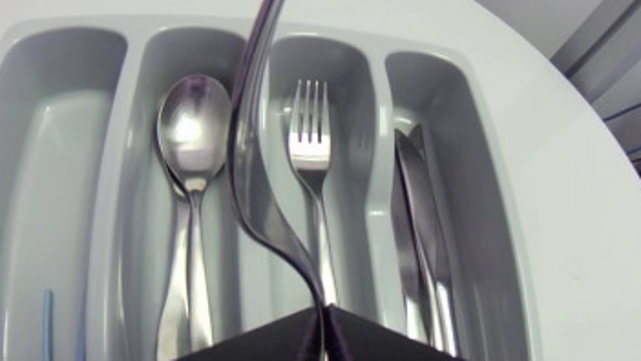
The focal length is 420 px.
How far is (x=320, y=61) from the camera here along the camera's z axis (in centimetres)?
23.2

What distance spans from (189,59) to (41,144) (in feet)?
0.35

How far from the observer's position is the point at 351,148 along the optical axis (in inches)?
9.18

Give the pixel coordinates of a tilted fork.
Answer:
[243, 101]

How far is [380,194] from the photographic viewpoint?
21.4 centimetres

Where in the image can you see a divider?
(373,174)

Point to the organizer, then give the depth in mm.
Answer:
[17,212], 186 mm

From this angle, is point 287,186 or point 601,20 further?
point 601,20

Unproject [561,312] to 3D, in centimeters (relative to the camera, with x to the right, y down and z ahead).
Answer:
(16.8, 9.0, 24.4)

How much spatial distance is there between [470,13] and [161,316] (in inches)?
15.36

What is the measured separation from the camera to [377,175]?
0.697 ft

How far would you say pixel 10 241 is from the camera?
0.18 m

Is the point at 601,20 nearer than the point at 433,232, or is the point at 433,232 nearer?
the point at 433,232

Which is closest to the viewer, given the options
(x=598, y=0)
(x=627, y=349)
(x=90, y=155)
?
(x=90, y=155)

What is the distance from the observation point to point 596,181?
0.32 m

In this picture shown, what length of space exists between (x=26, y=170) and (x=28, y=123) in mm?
30

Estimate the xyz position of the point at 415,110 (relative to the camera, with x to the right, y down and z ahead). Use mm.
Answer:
(65, -49, 278)

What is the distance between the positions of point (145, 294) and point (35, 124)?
0.13 meters

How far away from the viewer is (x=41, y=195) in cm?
19.6

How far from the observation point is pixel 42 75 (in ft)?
0.67
